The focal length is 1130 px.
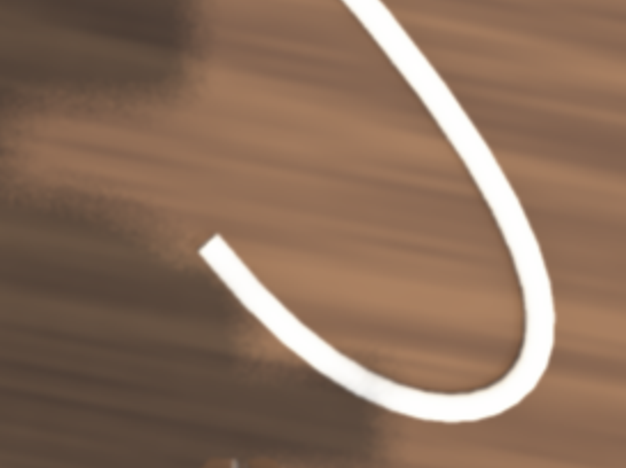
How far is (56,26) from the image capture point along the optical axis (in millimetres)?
218

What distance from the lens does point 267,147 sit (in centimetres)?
22.6

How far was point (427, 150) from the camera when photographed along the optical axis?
229 millimetres

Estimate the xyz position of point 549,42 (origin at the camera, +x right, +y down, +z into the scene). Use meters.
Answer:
(0.047, -0.038, 0.226)

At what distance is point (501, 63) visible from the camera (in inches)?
8.90

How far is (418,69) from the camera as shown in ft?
0.72

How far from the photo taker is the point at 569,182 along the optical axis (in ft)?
0.76

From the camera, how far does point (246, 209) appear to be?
0.749 ft

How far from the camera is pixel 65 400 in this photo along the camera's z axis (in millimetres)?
233

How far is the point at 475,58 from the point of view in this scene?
22.6 cm
